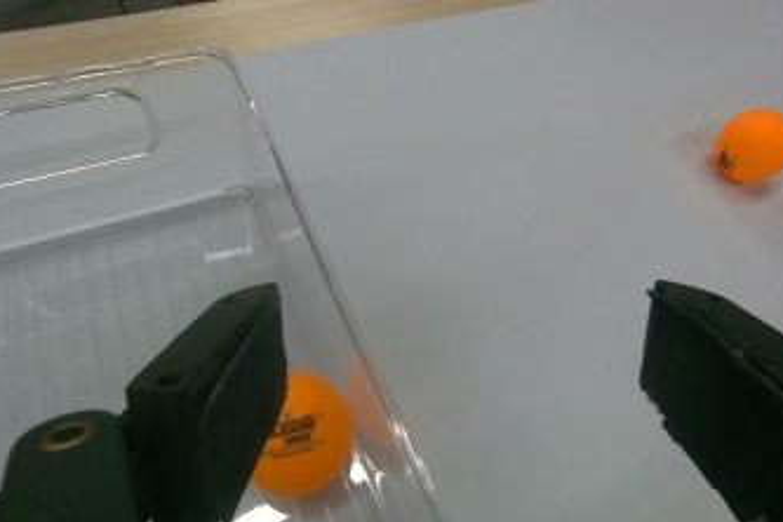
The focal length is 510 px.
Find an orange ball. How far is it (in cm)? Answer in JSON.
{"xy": [758, 135], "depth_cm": 27.3}
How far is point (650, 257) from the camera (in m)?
0.26
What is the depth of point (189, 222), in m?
0.25
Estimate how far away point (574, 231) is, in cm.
26.7
